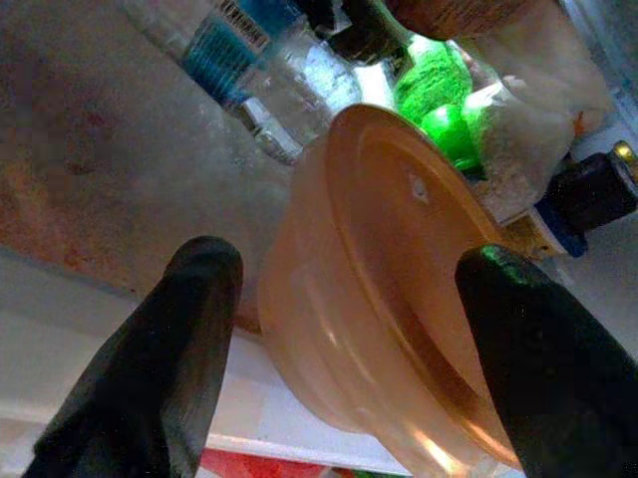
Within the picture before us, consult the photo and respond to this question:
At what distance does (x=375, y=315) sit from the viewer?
10.0cm

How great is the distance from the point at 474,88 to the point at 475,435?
1.003 ft

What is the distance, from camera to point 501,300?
3.19 inches

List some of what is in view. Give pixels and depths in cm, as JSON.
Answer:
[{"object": "orange tub", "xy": [379, 299], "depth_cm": 10.0}]

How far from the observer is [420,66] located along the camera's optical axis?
31.8cm

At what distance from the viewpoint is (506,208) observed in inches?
13.02

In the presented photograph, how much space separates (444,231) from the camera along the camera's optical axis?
181 mm

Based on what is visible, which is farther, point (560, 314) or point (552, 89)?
point (552, 89)

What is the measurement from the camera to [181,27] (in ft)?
0.548

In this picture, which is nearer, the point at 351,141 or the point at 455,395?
the point at 455,395

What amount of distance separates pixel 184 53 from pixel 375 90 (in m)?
0.202

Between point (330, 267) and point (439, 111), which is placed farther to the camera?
point (439, 111)

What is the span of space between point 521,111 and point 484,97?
0.102ft

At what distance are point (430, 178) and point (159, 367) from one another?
0.520 ft

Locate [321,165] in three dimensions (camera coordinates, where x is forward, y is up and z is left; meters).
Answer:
(0.116, 0.021, 0.000)

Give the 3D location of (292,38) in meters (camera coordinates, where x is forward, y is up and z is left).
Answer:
(0.188, 0.094, 0.014)

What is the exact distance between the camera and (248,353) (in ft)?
0.441

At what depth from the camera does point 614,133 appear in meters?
0.426
